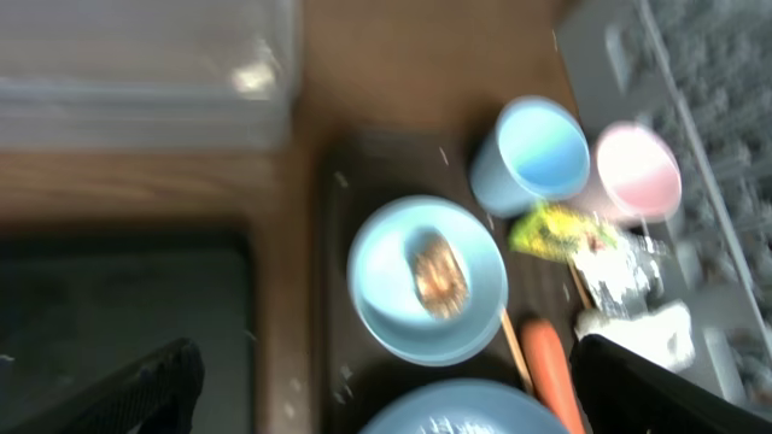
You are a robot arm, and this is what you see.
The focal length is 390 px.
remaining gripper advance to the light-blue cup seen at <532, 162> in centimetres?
About 26.1 cm
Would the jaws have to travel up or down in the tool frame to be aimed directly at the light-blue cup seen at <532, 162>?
Down
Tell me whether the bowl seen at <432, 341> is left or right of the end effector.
Right
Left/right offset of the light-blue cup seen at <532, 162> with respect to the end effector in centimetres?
Right 12.7 cm
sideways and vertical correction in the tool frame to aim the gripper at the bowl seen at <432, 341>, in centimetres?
Right 3.4 cm, down 14.8 cm
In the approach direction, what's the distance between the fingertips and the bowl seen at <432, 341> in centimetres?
About 15.9 cm
